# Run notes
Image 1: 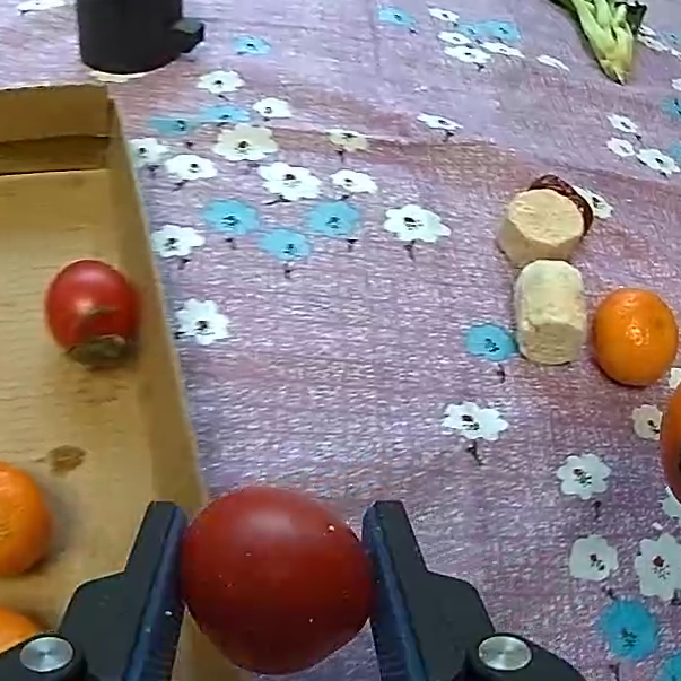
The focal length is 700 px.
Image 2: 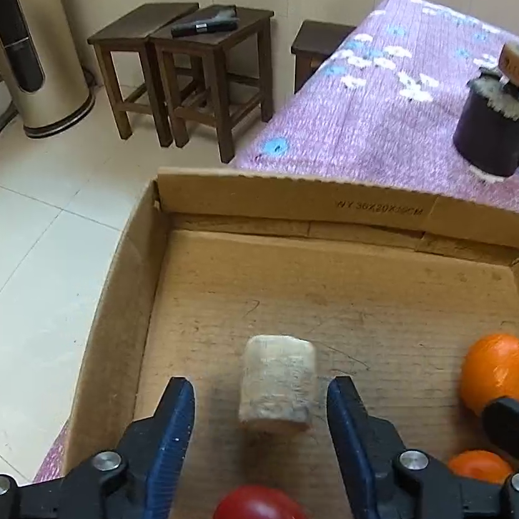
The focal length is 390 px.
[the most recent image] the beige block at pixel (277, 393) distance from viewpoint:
12 centimeters
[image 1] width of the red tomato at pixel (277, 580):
3 centimeters
